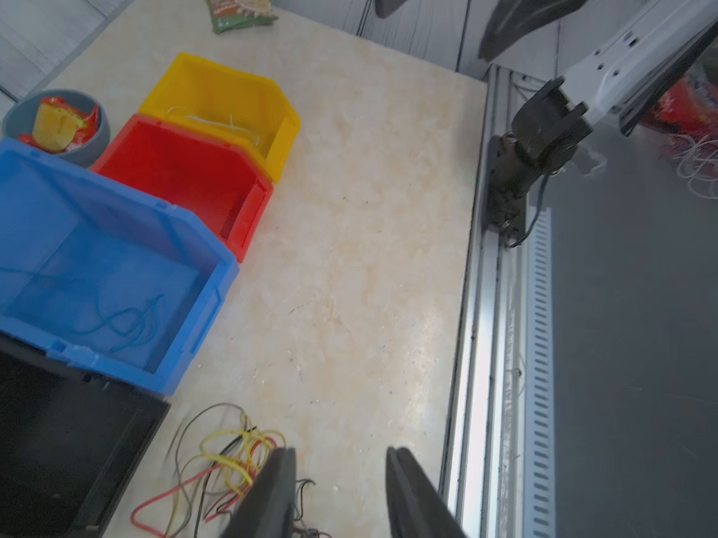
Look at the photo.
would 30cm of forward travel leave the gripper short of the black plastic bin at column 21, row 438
No.
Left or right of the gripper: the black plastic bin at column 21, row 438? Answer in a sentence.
With respect to the fingers, the black plastic bin at column 21, row 438 is located on the left.
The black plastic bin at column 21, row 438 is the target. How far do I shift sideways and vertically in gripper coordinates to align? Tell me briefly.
The gripper should go 30.9cm left and 17.3cm down.
